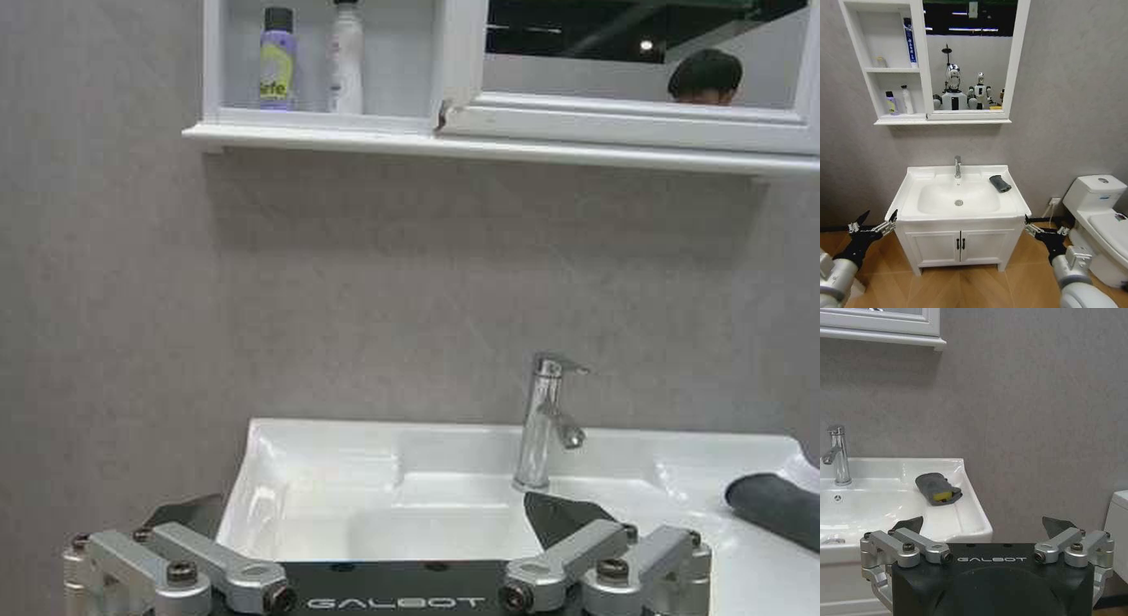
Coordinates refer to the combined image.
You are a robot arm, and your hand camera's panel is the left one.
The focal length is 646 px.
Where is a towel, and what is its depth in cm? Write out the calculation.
Location: (794, 511)
Endpoints: (787, 541), (808, 491)
Apparent size = √((808 − 787)² + (541 − 491)²) = 54 px
Real size ≈ 6.8 cm
Distance = focal length × real size ÷ apparent size = 646 × 6.8 ÷ 54 = 81.3 cm
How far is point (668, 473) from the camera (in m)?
0.918
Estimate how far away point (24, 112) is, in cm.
84.5
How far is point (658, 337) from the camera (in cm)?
93.2
